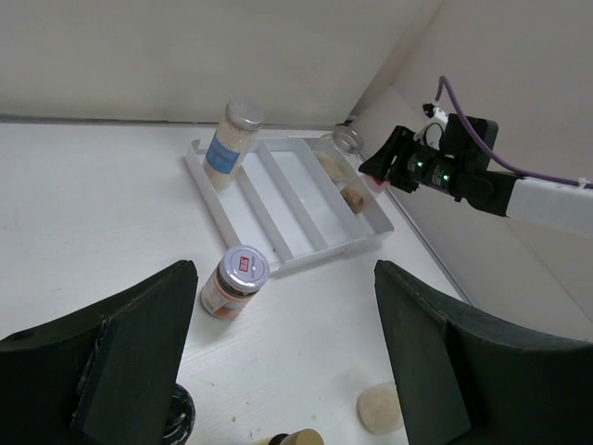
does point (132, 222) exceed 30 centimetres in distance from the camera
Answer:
yes
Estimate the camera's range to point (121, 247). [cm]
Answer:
It's roughly 47.8 centimetres from the lens.
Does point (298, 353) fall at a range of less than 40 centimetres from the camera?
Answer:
no
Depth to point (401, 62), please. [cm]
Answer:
About 90.7 centimetres from the camera.
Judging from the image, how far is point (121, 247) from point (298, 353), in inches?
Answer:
Straight line: 11.1 inches.
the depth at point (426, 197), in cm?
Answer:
Roughly 90.2 centimetres from the viewpoint.
